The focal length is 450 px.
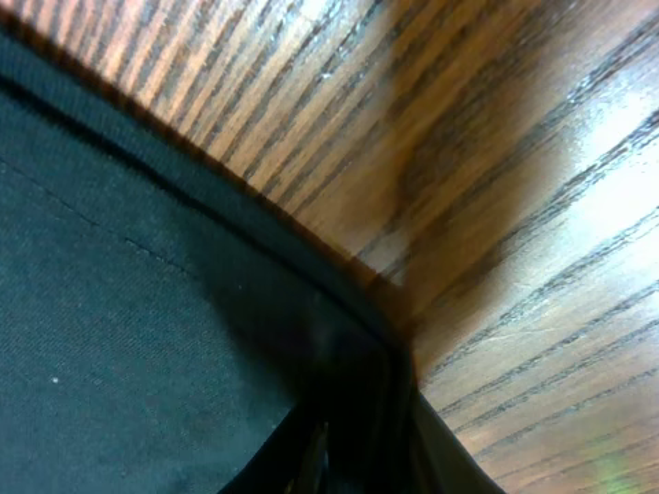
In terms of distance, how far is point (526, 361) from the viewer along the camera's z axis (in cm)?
8.2

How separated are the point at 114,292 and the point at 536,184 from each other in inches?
2.98

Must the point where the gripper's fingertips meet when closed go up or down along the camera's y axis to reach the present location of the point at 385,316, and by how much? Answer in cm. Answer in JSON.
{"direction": "up", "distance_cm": 2.2}

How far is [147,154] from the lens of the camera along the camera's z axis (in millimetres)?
66

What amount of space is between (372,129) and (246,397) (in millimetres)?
69

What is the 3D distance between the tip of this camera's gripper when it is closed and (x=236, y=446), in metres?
0.039

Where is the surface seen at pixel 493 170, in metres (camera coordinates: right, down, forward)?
(0.023, -0.011, 0.060)

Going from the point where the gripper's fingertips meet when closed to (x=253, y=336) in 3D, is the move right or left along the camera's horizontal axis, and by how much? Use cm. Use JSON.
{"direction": "left", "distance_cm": 2.1}

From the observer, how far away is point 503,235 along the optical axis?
0.217 feet

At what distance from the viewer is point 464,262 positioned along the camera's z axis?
0.231 ft

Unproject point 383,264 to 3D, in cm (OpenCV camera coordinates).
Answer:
(0.9, 0.3, 7.3)

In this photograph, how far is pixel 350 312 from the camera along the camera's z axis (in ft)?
0.257

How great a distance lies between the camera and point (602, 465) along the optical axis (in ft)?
0.323

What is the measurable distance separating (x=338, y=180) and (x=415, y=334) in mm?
34

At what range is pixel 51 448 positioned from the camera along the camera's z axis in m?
0.134

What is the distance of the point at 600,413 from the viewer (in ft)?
0.287

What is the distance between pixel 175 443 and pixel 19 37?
9.9 cm

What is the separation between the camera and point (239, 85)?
6.0 centimetres

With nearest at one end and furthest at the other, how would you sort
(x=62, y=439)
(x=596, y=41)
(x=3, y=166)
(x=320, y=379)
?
1. (x=596, y=41)
2. (x=3, y=166)
3. (x=320, y=379)
4. (x=62, y=439)

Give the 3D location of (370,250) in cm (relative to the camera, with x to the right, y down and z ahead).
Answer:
(0.7, 0.1, 7.2)

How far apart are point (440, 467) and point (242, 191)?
48 millimetres

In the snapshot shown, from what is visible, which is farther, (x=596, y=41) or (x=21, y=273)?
(x=21, y=273)

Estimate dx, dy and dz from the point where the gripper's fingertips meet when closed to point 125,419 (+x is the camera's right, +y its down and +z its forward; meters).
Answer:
(-0.058, 0.009, 0.021)

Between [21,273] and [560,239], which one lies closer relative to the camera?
[560,239]

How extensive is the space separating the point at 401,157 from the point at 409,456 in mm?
48

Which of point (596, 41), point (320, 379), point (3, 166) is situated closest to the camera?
point (596, 41)

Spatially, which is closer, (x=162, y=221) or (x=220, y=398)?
(x=162, y=221)
